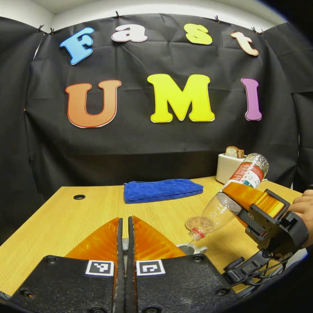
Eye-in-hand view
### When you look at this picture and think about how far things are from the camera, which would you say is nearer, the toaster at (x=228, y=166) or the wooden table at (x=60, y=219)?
Closer: the wooden table

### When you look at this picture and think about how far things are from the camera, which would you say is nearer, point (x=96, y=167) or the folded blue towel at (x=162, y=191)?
Closer: the folded blue towel at (x=162, y=191)

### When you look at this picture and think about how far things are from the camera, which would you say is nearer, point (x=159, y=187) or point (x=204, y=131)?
Closer: point (x=159, y=187)

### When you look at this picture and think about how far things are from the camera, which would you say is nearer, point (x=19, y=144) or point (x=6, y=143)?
Closer: point (x=6, y=143)

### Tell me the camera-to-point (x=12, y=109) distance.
It's roughly 50.3 cm from the lens.

